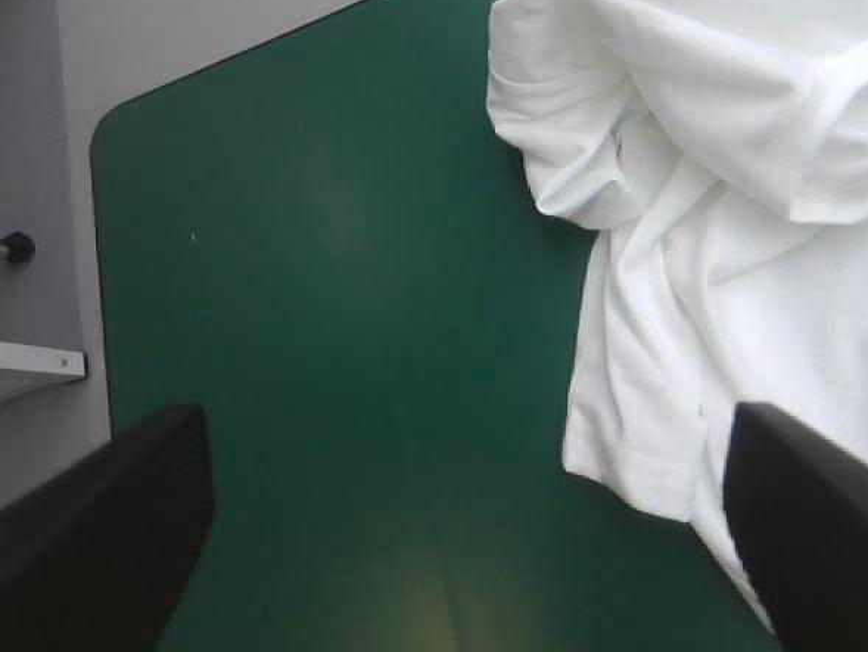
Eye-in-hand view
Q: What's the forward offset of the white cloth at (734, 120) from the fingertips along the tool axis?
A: About 23.1cm
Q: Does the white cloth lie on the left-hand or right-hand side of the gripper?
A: Right
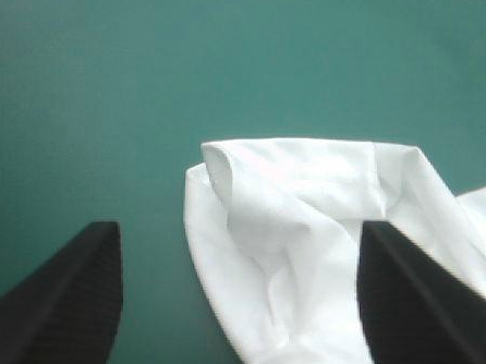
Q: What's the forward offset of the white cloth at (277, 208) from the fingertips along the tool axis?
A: About 14.1cm
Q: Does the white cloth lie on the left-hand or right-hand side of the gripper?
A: Right
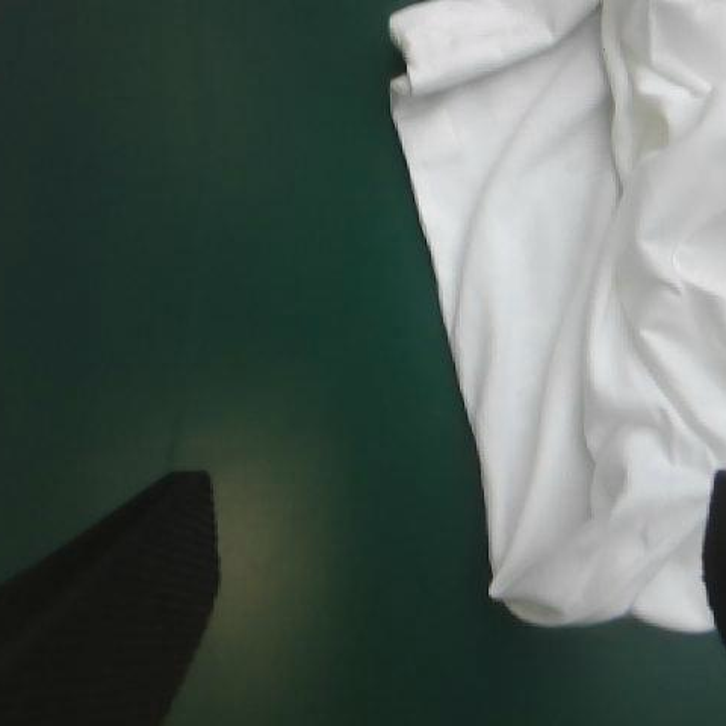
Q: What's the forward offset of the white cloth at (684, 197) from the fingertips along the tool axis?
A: About 16.1cm
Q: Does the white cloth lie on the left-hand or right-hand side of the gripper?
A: Right
